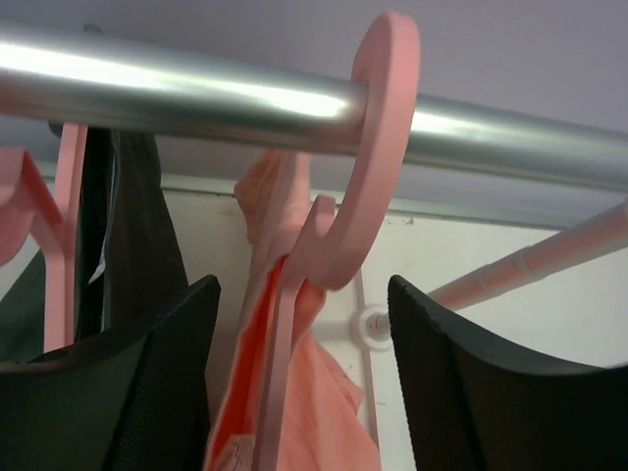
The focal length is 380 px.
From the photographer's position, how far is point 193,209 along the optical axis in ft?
1.628

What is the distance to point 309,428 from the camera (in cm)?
40.5

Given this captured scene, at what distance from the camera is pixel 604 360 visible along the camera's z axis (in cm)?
58.7

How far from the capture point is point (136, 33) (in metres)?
0.315

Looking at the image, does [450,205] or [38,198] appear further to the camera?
[450,205]

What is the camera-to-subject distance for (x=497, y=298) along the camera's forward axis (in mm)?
575

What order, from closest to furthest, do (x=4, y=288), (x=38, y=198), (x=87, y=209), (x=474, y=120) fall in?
(x=474, y=120)
(x=38, y=198)
(x=87, y=209)
(x=4, y=288)

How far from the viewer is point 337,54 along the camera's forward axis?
0.341 metres

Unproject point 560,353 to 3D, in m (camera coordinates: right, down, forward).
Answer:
(0.362, 0.173, 0.570)

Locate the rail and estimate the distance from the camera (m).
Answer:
[196, 94], 0.083 m

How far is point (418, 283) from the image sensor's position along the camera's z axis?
21.54 inches

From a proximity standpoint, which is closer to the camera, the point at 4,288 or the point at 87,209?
the point at 87,209

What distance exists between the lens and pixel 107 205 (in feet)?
0.700

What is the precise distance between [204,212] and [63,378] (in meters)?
0.470

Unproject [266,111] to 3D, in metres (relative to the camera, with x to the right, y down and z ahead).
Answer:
(-0.012, -0.029, 0.087)

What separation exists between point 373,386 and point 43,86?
1.490 feet

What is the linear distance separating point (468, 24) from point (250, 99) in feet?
1.011

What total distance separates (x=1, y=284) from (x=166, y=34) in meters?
0.318
